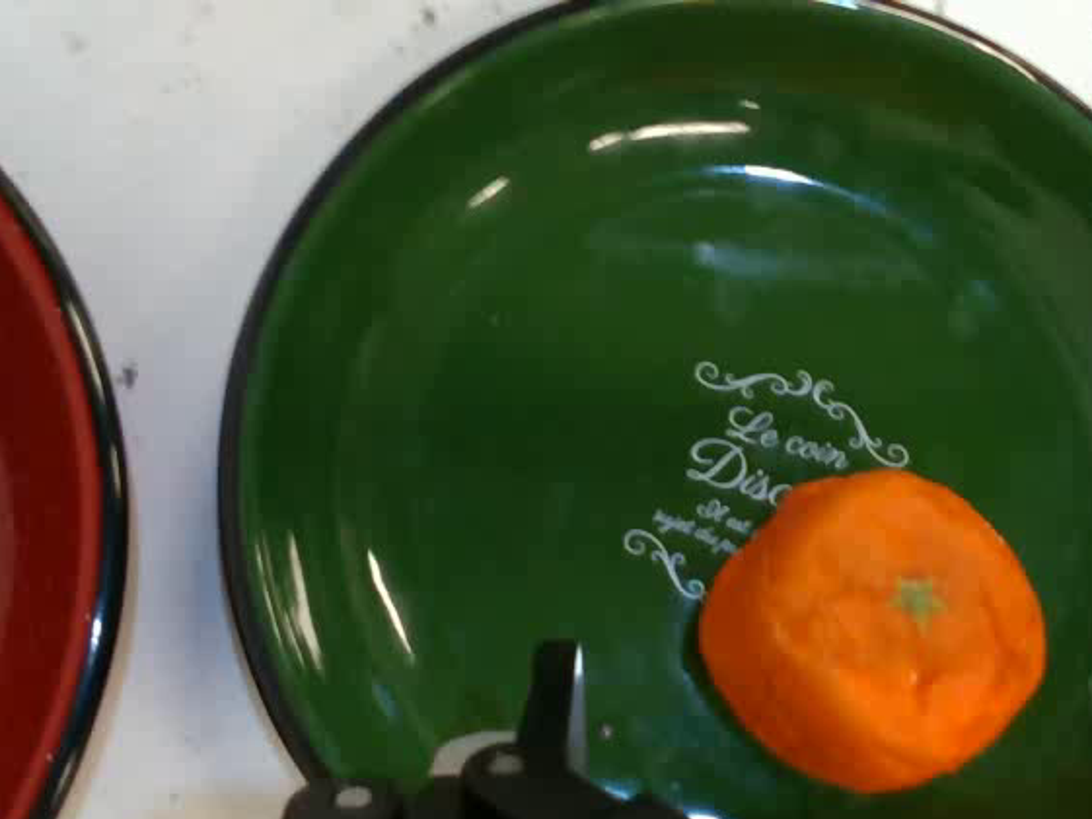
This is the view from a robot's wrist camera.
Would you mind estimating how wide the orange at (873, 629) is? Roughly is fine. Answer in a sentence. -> The real width of the orange at (873, 629) is roughly 6 cm.
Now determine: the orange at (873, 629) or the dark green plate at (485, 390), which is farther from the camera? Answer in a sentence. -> Comparing the orange at (873, 629) with the dark green plate at (485, 390), the object at greater depth is the dark green plate.
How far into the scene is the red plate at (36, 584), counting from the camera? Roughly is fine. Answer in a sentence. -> From the viewpoint of this photo, the red plate at (36, 584) is 23 cm away.
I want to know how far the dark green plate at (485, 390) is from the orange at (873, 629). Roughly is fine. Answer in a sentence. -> The actual distance between the dark green plate at (485, 390) and the orange at (873, 629) is close to 10 cm.
